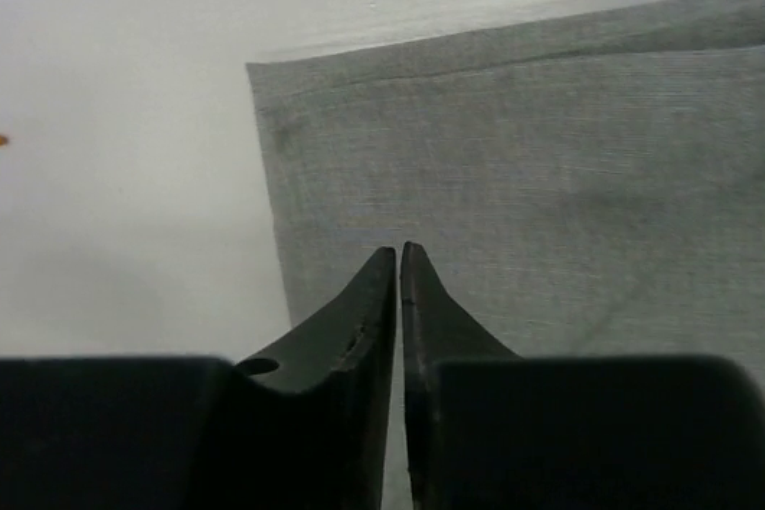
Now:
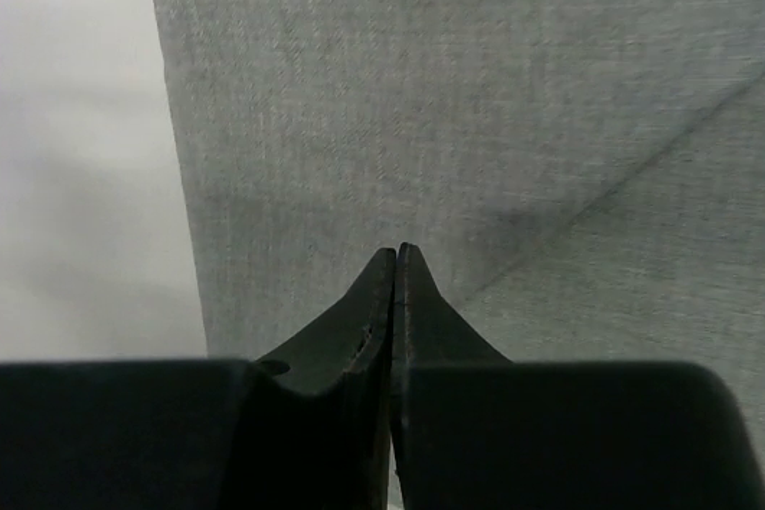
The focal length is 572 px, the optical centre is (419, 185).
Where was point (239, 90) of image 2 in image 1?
[338, 233]
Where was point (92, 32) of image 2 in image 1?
[218, 196]
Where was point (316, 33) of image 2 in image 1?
[397, 188]
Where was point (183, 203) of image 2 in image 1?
[291, 327]
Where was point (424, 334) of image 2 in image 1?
on the gripper
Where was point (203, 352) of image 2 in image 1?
hidden
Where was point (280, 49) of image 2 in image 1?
[369, 201]
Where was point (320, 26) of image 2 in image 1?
[400, 183]
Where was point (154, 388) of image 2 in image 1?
on the gripper
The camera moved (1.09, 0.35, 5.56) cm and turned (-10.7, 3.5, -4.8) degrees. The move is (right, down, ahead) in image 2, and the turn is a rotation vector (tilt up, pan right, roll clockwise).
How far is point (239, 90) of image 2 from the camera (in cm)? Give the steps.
Match in image 1: (338, 233)
Lens distortion: small
With the camera's turn undone = (338, 233) rotated by (10.7, -3.5, 4.8) degrees = (302, 117)
Shift in x = 302 - 239 = 63 px
Pixels from centre = 302 - 419 = -117 px
Depth = (focal length * move right - pixels from centre * move ahead) / shift = (572 * 1.09 - (-117) * 5.56) / 63 = (623.48 - (-650.52)) / 63 = 1274 / 63 = 20.2 cm
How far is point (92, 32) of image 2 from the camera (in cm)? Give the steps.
Match in image 1: (218, 196)
Lens distortion: small
With the camera's turn undone = (218, 196) rotated by (10.7, -3.5, 4.8) degrees = (178, 68)
Shift in x = 178 - 92 = 86 px
Pixels from centre = 178 - 419 = -241 px
Depth = (focal length * move right - pixels from centre * move ahead) / shift = (572 * 1.09 - (-241) * 5.56) / 86 = (623.48 - (-1339.96)) / 86 = 1963.44 / 86 = 22.8 cm
